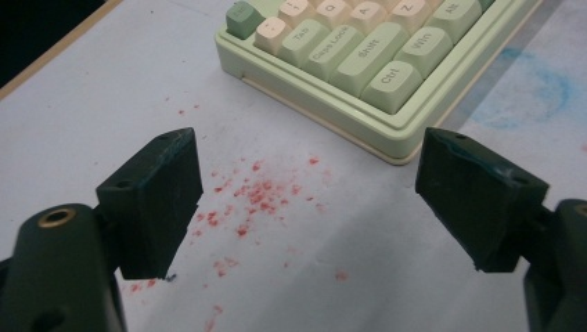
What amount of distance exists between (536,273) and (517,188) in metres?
0.019

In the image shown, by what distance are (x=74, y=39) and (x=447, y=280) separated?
453 mm

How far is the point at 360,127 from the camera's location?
5.38 inches

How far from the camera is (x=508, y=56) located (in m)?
0.148

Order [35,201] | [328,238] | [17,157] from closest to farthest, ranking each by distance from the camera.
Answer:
[328,238] < [35,201] < [17,157]

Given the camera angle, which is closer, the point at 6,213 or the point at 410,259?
the point at 410,259

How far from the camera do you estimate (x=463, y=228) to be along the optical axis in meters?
0.083

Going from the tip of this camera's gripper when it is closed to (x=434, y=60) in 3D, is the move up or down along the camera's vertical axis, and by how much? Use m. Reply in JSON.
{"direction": "up", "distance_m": 0.042}

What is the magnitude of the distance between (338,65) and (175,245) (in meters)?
0.110

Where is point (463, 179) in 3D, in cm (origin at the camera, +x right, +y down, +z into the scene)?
(4.6, 0.3, 8.2)

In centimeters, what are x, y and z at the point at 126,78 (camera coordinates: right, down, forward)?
(-14.4, -7.6, 25.7)

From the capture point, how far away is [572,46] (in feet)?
0.461

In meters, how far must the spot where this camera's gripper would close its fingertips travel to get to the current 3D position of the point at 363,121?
0.039

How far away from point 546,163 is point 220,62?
192 millimetres

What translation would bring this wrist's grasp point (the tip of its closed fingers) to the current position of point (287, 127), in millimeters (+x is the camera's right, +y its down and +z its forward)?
(-9, -17, 65)

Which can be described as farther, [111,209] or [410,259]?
[410,259]

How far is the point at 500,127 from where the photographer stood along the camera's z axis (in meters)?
0.133

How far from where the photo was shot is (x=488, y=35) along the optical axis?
0.442 ft

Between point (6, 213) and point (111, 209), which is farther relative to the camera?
point (6, 213)

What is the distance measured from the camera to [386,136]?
127 mm

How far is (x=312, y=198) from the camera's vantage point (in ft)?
0.477

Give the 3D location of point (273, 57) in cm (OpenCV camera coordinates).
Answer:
(-1.1, -6.0, 16.4)

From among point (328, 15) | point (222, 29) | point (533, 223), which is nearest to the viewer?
point (533, 223)

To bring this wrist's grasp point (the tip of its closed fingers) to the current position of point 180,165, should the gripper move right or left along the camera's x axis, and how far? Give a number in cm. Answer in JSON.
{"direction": "left", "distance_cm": 3.9}

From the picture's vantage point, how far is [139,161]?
0.082 metres

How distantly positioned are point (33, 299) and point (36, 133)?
0.926 feet

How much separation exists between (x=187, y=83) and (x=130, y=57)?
0.093 metres
